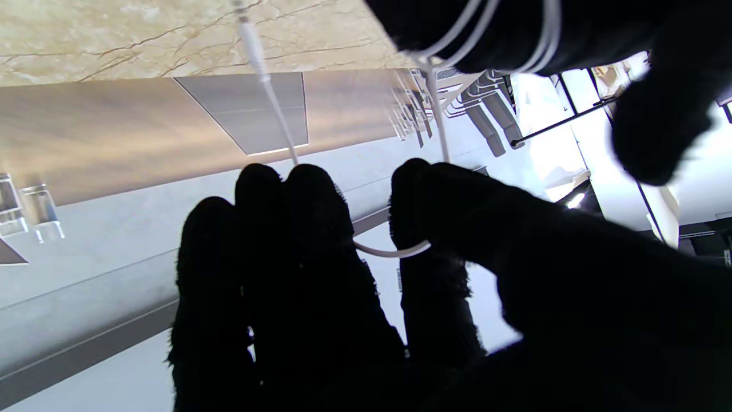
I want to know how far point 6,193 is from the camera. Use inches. About 12.6 in.
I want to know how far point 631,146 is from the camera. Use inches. About 3.2 in.
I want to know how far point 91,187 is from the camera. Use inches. About 14.3 in.
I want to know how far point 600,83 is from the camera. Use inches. About 69.0 in.
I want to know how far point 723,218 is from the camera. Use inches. About 131.5 in.
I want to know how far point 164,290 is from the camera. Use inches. About 15.1 in.
